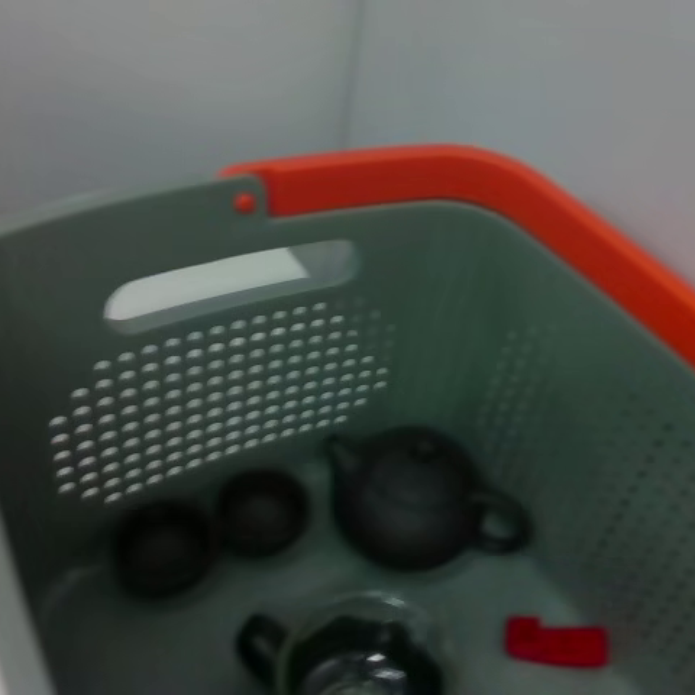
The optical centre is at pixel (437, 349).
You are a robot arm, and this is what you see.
What is the position of the black teapot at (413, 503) expressed in the camera frame? Axes: x right, y up, z backward. Answer in inches.
=> -0.4, -2.9, -16.7
